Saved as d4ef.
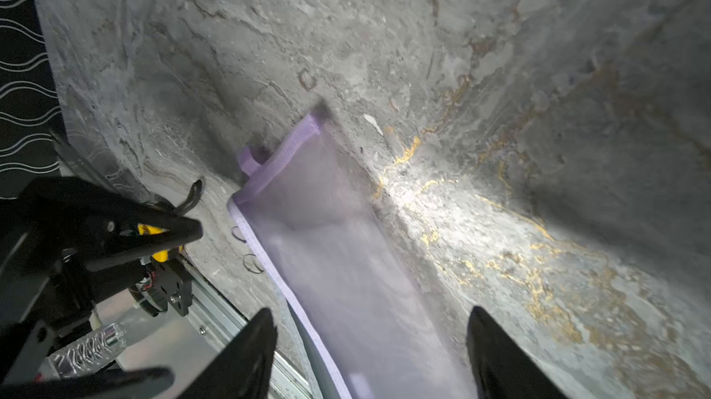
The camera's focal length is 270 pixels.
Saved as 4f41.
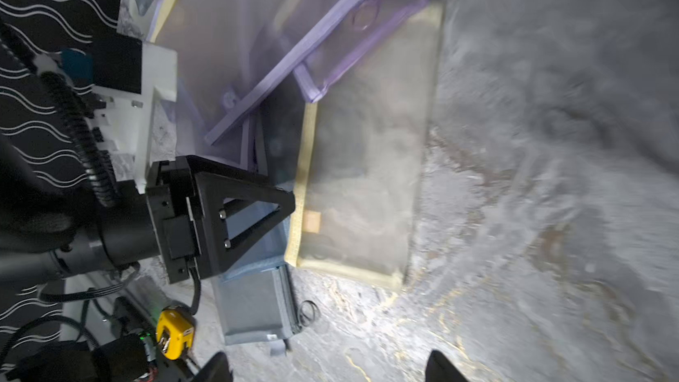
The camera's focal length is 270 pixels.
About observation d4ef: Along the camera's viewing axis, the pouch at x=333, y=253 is 0.191 metres out.
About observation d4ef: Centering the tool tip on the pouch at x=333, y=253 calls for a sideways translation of 0.030 metres to the left.
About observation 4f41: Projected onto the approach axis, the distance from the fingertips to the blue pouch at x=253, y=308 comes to 0.178 metres.
